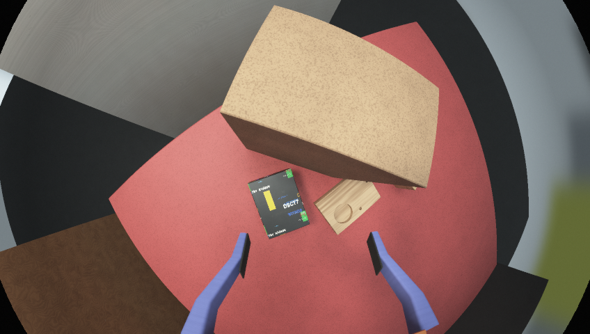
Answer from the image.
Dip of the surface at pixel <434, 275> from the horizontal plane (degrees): 0°
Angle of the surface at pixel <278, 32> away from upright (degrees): 90°
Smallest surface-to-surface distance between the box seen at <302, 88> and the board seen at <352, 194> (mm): 14 mm
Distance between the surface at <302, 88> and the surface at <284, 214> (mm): 203 mm
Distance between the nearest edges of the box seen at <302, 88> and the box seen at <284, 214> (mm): 9 mm
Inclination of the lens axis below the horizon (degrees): 80°
